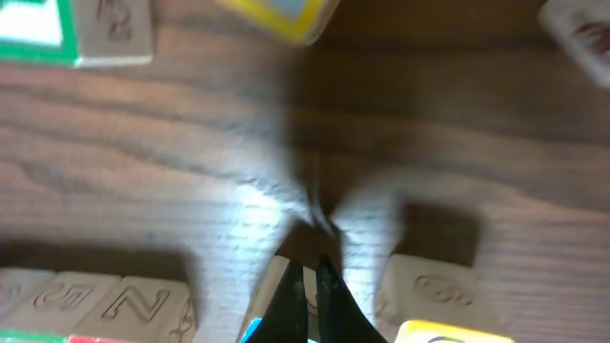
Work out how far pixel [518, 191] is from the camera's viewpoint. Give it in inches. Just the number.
3.9
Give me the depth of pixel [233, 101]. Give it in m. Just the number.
0.100
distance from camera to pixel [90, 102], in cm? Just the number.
10.6
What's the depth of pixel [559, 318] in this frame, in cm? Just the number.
11.4
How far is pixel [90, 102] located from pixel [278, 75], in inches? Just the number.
2.6
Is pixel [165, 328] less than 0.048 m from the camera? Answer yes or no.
no
